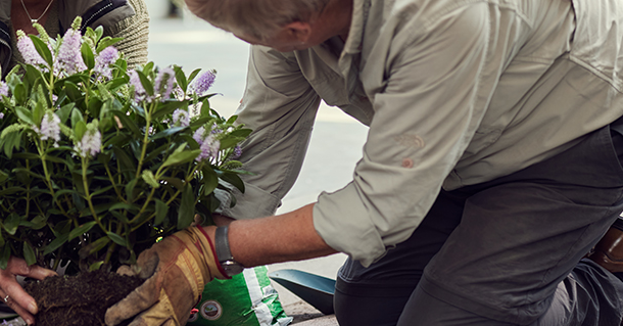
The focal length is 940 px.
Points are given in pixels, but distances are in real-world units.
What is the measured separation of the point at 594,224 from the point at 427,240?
0.38 meters

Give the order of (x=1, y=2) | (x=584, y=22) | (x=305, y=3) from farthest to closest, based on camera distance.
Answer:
(x=1, y=2) → (x=584, y=22) → (x=305, y=3)

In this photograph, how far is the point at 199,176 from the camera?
1.86 m

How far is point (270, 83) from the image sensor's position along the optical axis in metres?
2.02

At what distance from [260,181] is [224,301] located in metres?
0.36

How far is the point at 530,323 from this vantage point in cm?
198

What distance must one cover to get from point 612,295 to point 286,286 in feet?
2.63

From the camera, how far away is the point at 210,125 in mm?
1779

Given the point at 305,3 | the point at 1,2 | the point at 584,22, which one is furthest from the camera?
the point at 1,2

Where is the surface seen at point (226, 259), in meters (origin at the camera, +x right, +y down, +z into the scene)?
(-0.16, 0.18, 1.79)

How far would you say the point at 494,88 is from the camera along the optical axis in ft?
5.60

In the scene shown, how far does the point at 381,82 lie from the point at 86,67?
1.88ft

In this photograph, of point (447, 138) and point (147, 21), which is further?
point (147, 21)

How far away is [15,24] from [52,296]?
0.93 m

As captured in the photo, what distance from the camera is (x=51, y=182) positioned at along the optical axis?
5.62 ft

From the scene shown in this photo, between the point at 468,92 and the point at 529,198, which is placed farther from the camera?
the point at 529,198

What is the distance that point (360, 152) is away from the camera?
4098 millimetres

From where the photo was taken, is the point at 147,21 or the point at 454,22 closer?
the point at 454,22

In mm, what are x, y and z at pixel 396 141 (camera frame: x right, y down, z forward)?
(145, -37, 1629)

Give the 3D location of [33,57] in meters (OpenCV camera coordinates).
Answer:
(-0.52, -0.20, 1.75)

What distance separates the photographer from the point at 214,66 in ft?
21.1

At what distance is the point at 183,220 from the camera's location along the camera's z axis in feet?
5.79

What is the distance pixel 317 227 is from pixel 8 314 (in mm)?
1083
